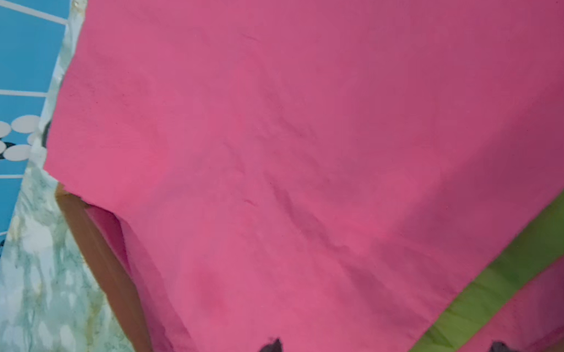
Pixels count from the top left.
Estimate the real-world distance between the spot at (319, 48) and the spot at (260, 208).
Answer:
6.4 cm
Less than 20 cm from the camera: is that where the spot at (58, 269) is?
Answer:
no
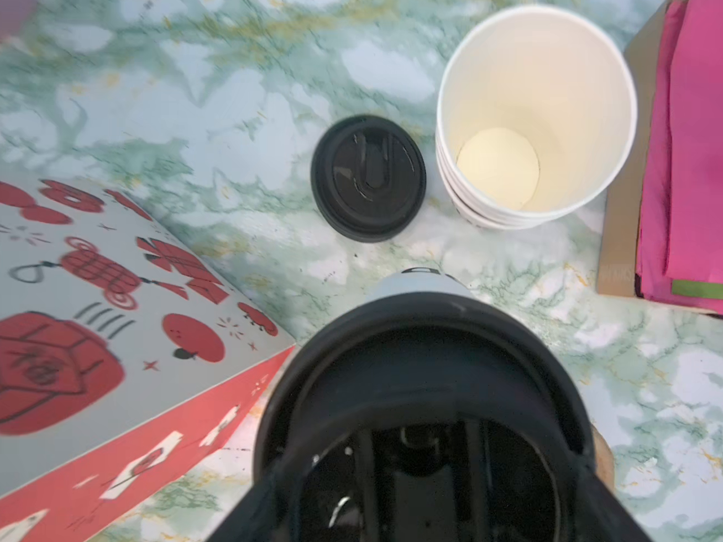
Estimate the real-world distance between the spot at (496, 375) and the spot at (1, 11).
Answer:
51.3 cm
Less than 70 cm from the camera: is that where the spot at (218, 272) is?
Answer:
yes
